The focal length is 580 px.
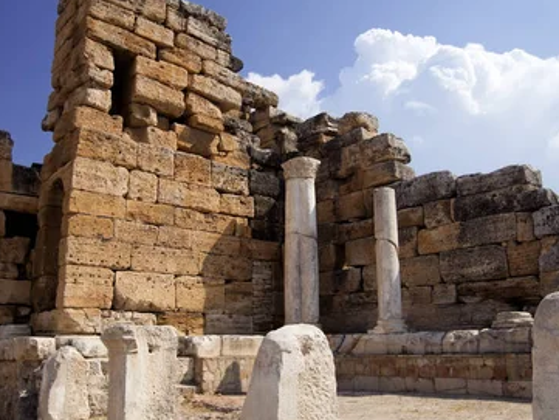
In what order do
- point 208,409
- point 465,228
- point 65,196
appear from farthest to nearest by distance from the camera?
point 465,228 > point 65,196 > point 208,409

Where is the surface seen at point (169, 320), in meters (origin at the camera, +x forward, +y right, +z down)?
(8.14, -1.56, 1.56)

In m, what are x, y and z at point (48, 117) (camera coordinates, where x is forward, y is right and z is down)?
(8.67, -3.47, -1.39)

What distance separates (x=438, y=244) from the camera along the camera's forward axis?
9.19 meters

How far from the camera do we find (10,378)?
631 centimetres

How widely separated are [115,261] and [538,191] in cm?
596

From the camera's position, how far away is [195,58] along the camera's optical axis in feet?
30.9

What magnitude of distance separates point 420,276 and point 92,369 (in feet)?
17.8

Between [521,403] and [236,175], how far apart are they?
559 centimetres

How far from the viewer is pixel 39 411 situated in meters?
5.45

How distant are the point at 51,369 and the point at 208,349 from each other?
2261mm

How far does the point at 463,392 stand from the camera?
6.77 m

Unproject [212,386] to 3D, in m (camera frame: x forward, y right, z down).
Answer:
(7.20, -0.84, 2.21)

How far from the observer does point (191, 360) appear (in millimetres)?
7244

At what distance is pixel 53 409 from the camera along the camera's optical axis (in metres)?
5.33

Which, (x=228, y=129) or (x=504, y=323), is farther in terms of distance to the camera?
(x=228, y=129)

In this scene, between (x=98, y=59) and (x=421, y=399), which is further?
(x=98, y=59)

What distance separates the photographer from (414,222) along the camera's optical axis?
31.3ft

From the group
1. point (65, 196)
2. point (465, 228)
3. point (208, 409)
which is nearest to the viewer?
point (208, 409)

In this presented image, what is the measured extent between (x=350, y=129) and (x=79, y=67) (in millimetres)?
5099

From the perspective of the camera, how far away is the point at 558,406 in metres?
2.27

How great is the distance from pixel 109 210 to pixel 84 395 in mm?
2843

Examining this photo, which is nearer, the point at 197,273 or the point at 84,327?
the point at 84,327
